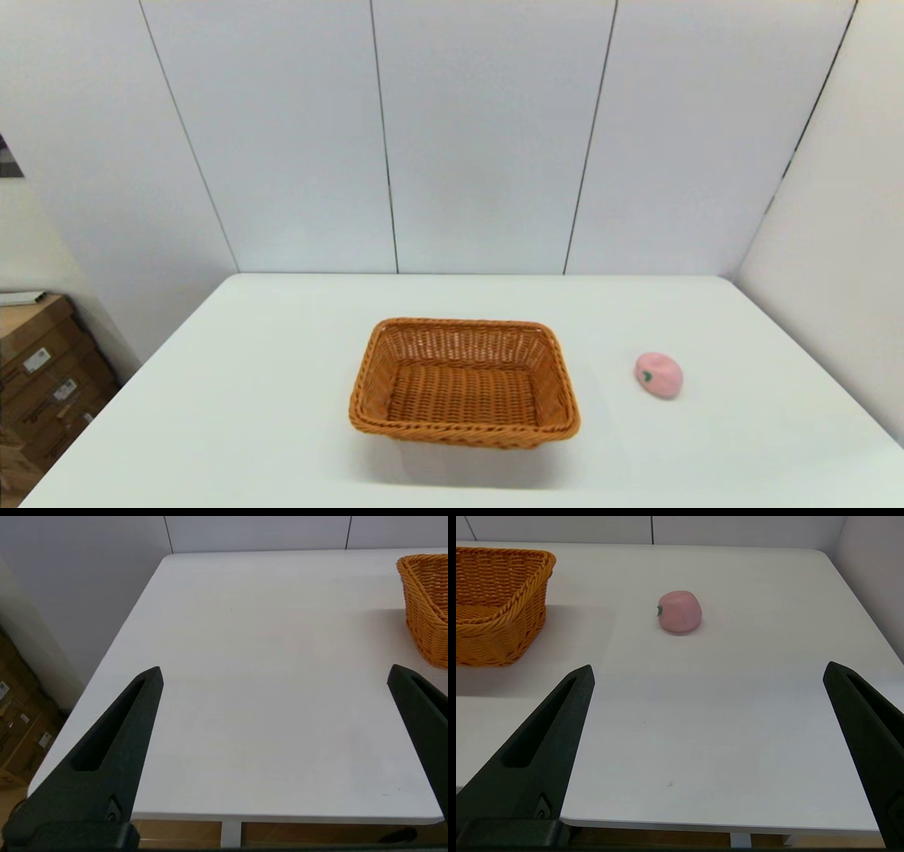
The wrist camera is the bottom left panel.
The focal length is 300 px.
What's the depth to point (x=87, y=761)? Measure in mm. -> Roughly 84mm.
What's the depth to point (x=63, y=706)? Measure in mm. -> Roughly 1265mm.
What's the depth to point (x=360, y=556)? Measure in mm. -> Roughly 632mm.
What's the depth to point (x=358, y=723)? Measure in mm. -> Roughly 326mm.
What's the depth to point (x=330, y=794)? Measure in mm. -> Roughly 274mm.
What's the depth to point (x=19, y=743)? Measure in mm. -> Roughly 1094mm.
